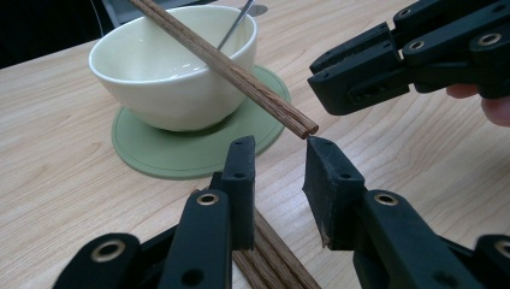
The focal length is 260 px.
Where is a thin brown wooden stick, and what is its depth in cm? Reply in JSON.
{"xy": [243, 81], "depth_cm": 13.2}
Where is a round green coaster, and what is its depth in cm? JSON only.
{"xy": [168, 154], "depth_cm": 20.0}
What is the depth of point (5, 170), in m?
0.211
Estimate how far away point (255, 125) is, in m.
0.212
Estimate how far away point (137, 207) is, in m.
0.174
